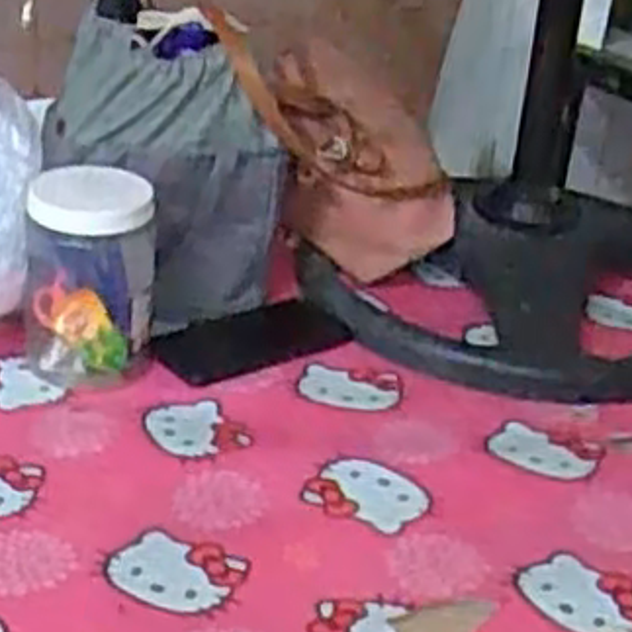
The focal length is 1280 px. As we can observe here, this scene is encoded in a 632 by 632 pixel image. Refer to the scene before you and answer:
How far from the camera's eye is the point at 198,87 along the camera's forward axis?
1038 millimetres

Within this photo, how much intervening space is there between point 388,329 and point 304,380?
4.51 inches

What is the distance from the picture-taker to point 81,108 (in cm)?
104.5

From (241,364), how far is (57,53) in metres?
0.31

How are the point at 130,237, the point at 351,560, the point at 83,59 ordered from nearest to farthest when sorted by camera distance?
the point at 351,560 → the point at 130,237 → the point at 83,59

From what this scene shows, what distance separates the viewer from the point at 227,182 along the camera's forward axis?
1.04 metres

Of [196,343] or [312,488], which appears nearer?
[312,488]

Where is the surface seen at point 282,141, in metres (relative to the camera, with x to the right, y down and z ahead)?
(-0.028, -0.146, 1.072)

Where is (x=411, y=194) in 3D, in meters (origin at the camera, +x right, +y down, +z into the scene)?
(0.085, -0.109, 1.157)

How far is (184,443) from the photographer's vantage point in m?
0.94

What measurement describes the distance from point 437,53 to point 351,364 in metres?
0.46

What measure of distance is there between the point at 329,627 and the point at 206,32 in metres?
0.50

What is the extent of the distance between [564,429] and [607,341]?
0.18m

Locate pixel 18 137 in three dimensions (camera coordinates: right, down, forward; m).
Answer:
(-0.233, -0.139, 0.985)

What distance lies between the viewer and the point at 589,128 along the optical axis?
4.942 ft

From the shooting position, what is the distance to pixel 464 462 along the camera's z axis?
3.176 feet

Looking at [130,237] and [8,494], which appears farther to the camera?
[130,237]

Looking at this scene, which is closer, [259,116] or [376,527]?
[376,527]

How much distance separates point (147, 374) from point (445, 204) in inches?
12.46

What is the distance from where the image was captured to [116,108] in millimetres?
1035

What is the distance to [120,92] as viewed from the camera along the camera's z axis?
1035 mm

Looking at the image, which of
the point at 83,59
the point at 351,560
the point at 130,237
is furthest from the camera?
the point at 83,59

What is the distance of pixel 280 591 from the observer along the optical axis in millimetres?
812
